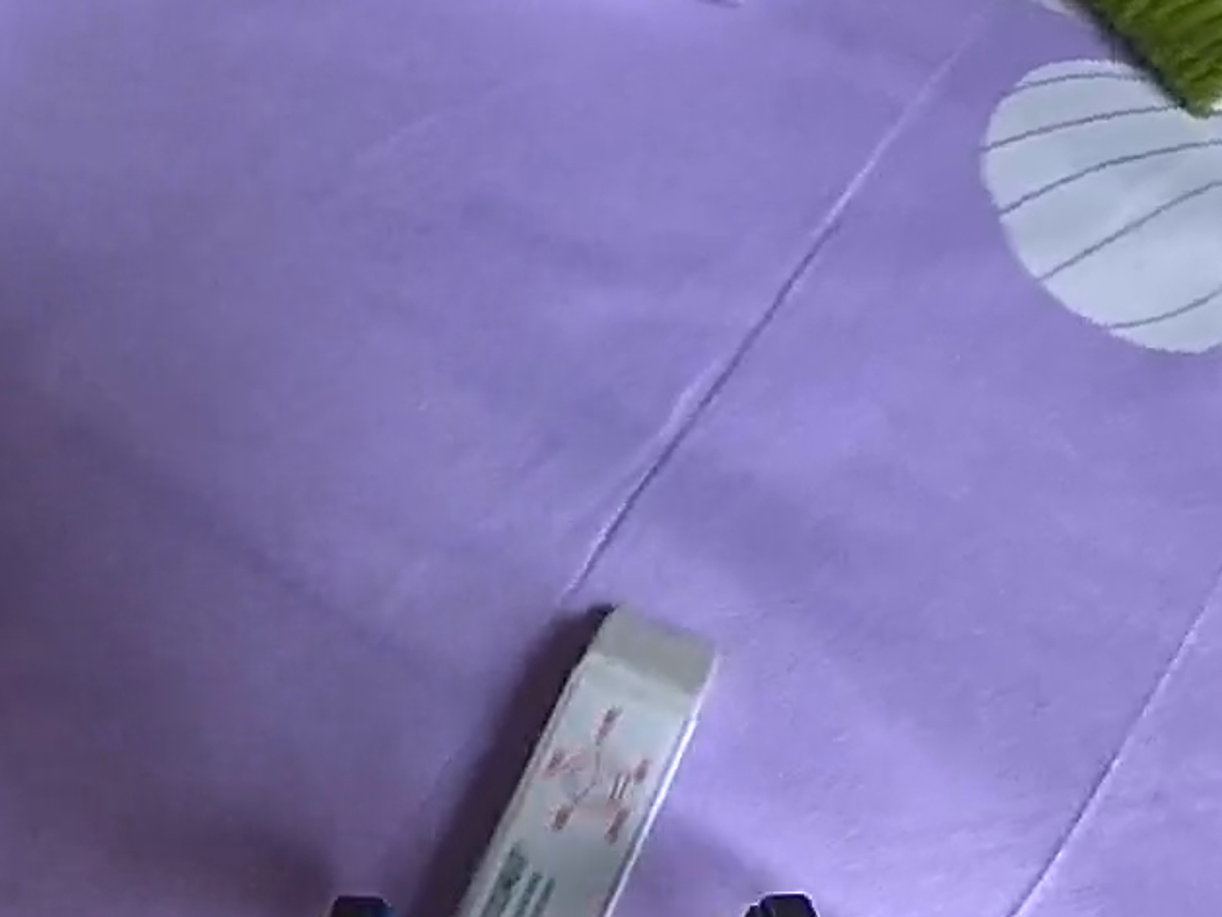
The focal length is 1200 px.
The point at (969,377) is 0mm above the work surface.
